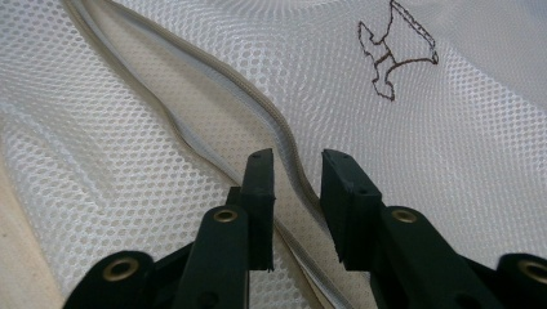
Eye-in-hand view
Please tell me the depth of the point at (365, 218) as seen from the camera. Answer in inches. Round it. Approximately 3 inches.
What's the distance to the point at (195, 36) from the camera position (inches)? Round it. I'd say 6 inches.
From where this photo was taken, how far away is the point at (81, 49) (inches)? Round it. It's roughly 6 inches from the lens.
What depth does the camera see the point at (31, 210) at (inches)? Round it. 5 inches, roughly.
camera to the point at (18, 210) distance pls
Answer in inches. Round it. Roughly 5 inches.
Estimate how far from the lens the point at (16, 214) is. Answer in inches. Round it. Somewhere near 5 inches.
The point at (203, 134) to the point at (18, 210), how far (inches)? Round it. approx 3 inches
How far does the point at (203, 134) lie from the point of view of this shot (inches)? Round it. The camera is 6 inches from the point at (203, 134).
